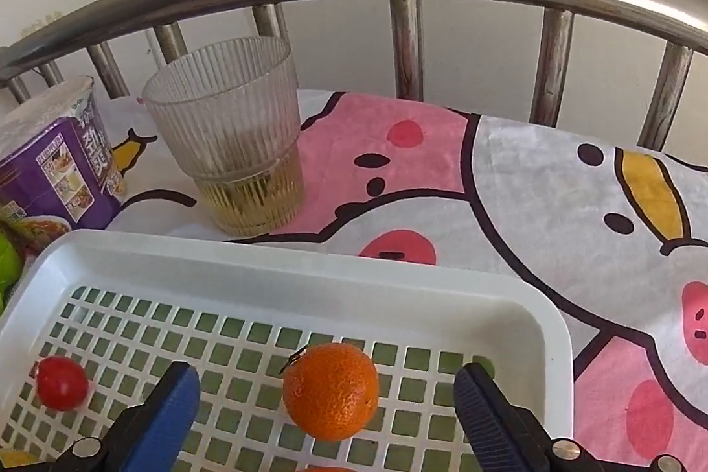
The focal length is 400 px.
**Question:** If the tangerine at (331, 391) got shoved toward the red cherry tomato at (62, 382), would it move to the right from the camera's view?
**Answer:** No

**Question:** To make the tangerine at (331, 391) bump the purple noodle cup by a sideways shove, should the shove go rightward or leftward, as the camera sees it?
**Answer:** Leftward

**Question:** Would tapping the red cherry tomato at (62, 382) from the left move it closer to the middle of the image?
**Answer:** Yes

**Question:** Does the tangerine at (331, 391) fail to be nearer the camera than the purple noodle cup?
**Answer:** No

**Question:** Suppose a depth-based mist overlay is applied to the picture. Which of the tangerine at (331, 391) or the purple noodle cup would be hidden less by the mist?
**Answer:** The tangerine

